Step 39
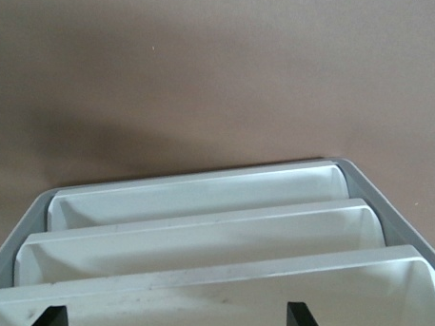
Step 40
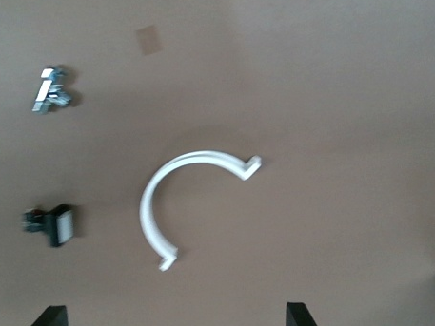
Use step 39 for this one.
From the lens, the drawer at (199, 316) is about 206 mm away.
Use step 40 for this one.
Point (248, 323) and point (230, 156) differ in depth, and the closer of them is point (230, 156).
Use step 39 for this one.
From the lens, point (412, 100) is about 326 mm away.
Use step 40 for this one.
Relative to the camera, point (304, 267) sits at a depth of 518 mm.
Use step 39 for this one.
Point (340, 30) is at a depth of 295 mm.
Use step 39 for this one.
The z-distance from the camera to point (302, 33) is 294 mm.
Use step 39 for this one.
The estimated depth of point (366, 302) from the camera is 207 mm.
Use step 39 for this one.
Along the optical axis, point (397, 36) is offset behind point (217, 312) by 95 mm.
